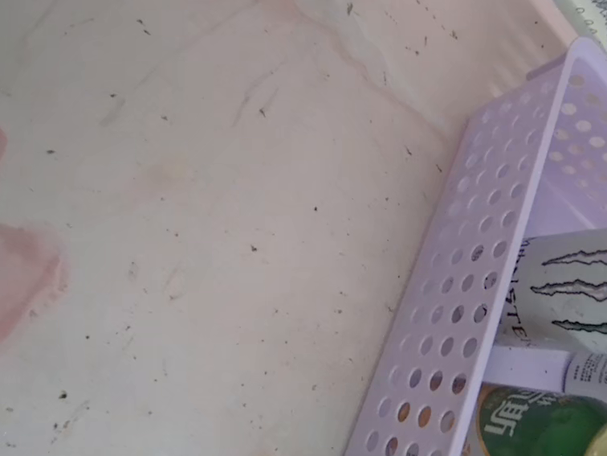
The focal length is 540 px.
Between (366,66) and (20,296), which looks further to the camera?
(366,66)

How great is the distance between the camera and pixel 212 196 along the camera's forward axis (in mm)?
248

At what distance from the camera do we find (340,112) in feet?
0.922

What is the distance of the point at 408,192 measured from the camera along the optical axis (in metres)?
0.295

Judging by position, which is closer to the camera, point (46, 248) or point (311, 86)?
point (46, 248)

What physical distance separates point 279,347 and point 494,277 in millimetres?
101

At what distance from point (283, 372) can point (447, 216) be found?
114 millimetres

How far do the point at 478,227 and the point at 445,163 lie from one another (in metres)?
0.066

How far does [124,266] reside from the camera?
23.0 cm

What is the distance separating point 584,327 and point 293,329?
13.9 cm

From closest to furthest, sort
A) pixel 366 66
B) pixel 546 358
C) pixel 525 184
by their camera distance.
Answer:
pixel 525 184 → pixel 366 66 → pixel 546 358

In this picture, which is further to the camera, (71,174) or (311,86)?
(311,86)

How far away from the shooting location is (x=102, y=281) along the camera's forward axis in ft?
0.741

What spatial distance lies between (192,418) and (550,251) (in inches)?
7.08

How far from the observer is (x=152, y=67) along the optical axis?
243 millimetres

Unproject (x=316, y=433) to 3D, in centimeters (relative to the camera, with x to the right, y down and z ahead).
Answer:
(0.8, 9.0, 25.6)

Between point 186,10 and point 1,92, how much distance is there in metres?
0.076

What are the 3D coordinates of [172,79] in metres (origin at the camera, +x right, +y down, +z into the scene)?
(-0.051, -0.057, 0.246)

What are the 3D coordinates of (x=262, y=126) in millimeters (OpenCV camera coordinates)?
(-16, -43, 261)

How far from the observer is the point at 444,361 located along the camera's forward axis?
0.736 feet

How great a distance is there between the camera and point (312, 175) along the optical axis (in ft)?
0.884

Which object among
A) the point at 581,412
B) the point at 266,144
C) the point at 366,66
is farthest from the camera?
the point at 366,66

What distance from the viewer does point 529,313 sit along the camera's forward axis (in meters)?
0.265
